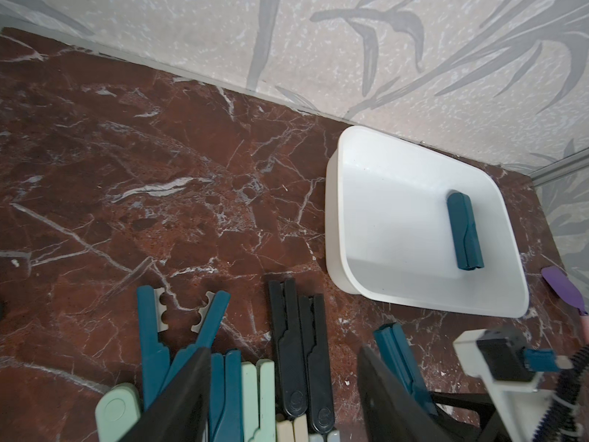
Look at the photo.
Is distance camera to the point at [380, 32] smaller than 0.55 m?
yes
how far apart the point at [342, 77] and the point at [386, 232]
Measure in m. Tell me briefly.
My estimate is 0.268 m.
Estimate depth: the point at [152, 413]. Measure in m. Tell me briefly.
I'd say 0.063 m.
Depth reading at the point at [386, 232]? Measure in m. Tell me briefly.
I'd estimate 0.438 m.
I need the actual distance from the point at [570, 158] to the point at [152, 413], not the on-screen one. Measure in m. Tell me briefly.
They're about 0.966 m apart.
How far does the point at [500, 387] lie from the point of view of this shot? Measure in m. Tell me briefly.
I'd say 0.207 m.
What depth would a depth sensor at the camera report for the point at [570, 158]? Measure in m. Tell me briefly.
Approximately 0.659 m.
